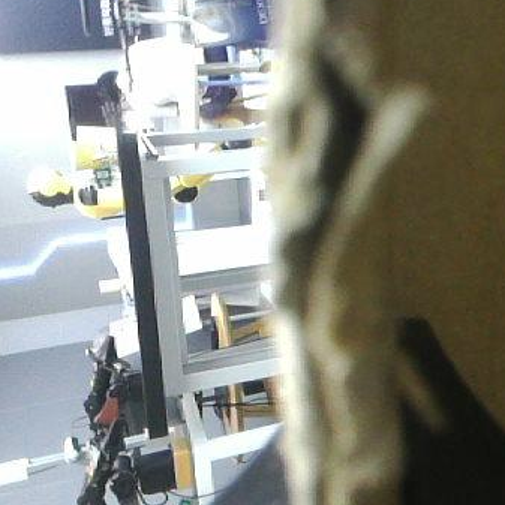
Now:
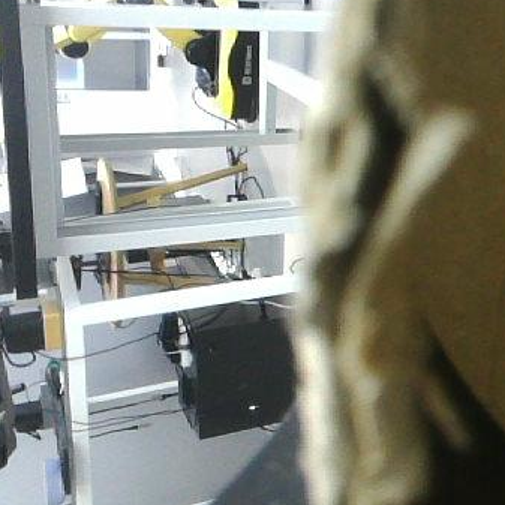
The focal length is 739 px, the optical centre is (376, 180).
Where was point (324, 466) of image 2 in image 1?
on the gripper
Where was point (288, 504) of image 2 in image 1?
on the gripper
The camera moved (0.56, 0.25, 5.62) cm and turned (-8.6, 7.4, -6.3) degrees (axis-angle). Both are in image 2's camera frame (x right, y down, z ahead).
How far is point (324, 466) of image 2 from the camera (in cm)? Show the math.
Match in image 1: it moves with the camera, so can't triangulate
Estimated depth ≈ 7.7 cm
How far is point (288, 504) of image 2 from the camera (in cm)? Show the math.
Match in image 1: it moves with the camera, so can't triangulate
Estimated depth ≈ 7.0 cm
